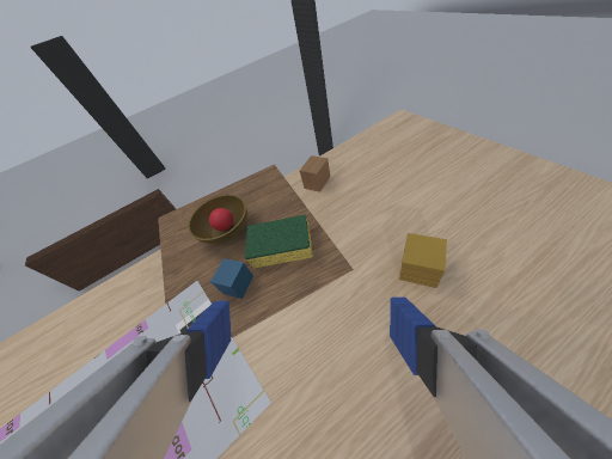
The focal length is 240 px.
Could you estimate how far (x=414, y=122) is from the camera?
53.8 centimetres

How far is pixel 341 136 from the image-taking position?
2.234 metres

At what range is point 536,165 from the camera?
0.396m

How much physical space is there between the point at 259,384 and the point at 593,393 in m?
0.318

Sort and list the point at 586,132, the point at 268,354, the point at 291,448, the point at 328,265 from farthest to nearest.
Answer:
1. the point at 586,132
2. the point at 328,265
3. the point at 268,354
4. the point at 291,448

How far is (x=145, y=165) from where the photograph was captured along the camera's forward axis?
2.364m

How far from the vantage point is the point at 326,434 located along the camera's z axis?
23.8cm

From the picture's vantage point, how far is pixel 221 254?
408 millimetres

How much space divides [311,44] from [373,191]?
4.626 ft

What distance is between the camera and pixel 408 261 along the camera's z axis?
287 mm

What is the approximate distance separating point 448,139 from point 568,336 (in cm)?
36.9

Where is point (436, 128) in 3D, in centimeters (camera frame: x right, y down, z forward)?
(27.4, -21.1, 50.9)

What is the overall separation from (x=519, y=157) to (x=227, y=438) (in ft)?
1.908

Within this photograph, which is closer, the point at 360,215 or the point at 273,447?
the point at 273,447

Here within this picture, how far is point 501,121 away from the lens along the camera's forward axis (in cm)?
192.7

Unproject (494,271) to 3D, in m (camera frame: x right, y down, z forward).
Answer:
(0.235, 0.053, 0.304)

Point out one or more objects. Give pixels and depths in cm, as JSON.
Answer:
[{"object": "sponge", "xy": [279, 242], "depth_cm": 35.8}, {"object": "block", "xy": [423, 259], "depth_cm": 28.4}, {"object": "ball", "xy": [221, 219], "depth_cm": 40.7}, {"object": "bowl", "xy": [203, 226], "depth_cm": 43.9}]

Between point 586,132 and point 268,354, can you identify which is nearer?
point 268,354
